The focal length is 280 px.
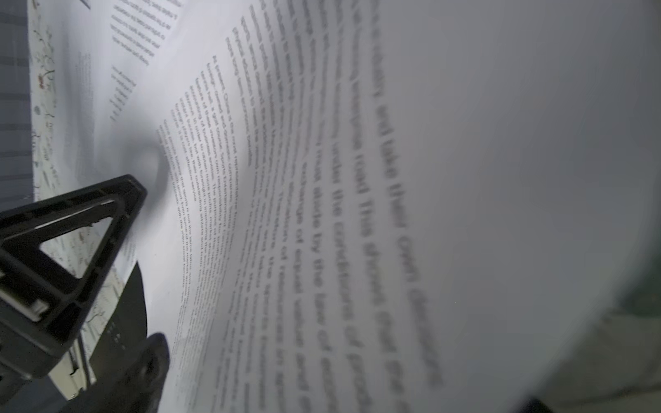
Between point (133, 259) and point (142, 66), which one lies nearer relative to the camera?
point (142, 66)

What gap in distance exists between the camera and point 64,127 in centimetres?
27.8

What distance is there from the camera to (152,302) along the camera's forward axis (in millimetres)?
240

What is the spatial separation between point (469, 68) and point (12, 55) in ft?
1.782

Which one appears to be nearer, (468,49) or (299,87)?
(468,49)

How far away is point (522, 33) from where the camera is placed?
0.071m

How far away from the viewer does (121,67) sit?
0.180 meters

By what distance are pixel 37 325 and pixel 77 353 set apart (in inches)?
20.27

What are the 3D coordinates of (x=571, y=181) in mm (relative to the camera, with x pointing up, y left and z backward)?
(6, -59, -73)

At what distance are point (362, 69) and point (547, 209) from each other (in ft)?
0.215

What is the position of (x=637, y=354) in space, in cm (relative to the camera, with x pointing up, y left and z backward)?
(-3.3, -7.4, -7.6)

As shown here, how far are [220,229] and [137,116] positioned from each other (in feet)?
0.346

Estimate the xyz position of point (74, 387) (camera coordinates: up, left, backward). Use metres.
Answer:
(-0.300, 0.454, -0.470)

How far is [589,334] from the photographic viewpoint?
8.0cm

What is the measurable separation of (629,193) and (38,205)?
0.208m

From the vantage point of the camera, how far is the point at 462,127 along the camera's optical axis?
0.083 m

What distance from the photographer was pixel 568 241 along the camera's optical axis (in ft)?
0.252

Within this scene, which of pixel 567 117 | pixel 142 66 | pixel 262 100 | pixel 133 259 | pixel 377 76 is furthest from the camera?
pixel 133 259

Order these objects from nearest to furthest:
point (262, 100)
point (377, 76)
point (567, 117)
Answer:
1. point (567, 117)
2. point (377, 76)
3. point (262, 100)

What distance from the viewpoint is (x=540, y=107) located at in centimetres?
7.3

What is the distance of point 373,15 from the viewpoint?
8.7cm

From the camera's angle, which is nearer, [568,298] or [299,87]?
[568,298]
